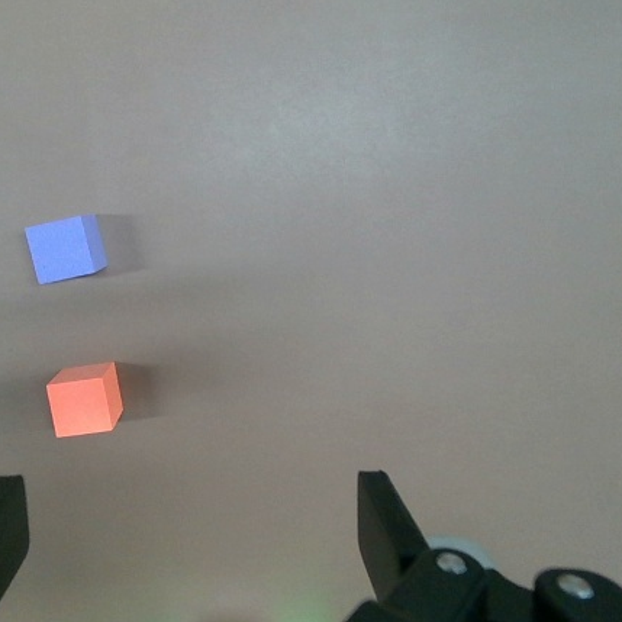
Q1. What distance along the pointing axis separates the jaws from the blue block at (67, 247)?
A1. approximately 0.416 meters

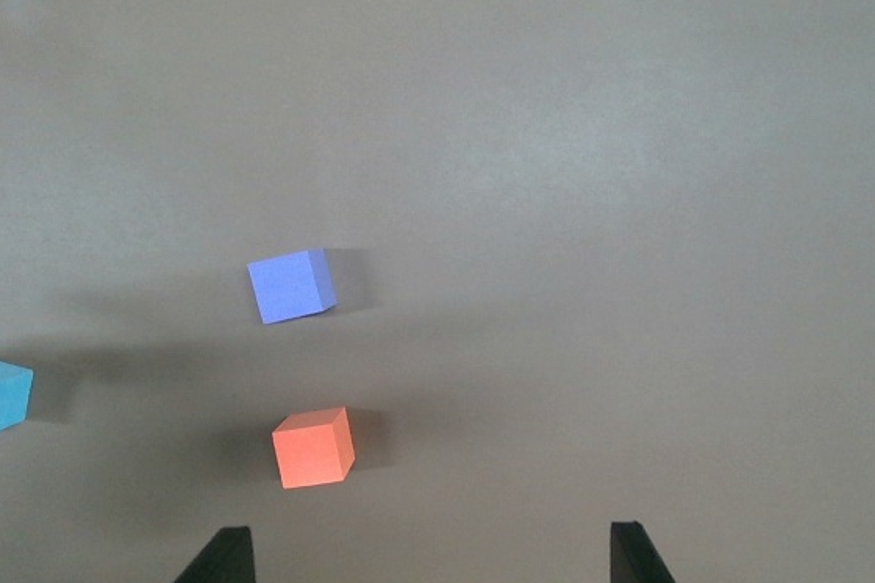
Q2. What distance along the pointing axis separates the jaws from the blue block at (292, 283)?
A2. approximately 0.418 meters

